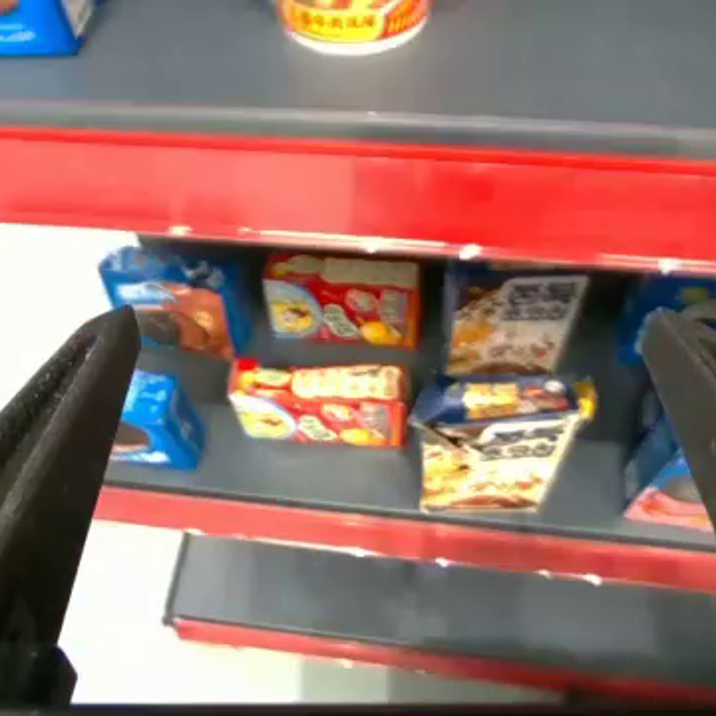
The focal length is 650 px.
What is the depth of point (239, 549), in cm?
88.8
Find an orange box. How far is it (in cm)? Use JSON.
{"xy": [337, 404], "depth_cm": 53.4}
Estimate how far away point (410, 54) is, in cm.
25.0
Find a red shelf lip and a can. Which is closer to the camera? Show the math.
Red shelf lip: pixel (422, 539), depth: about 56.7 cm
Can: pixel (351, 28), depth: about 24.6 cm
Comparison: 24.6 < 56.7
Closer to the camera: can
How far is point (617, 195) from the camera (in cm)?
22.4
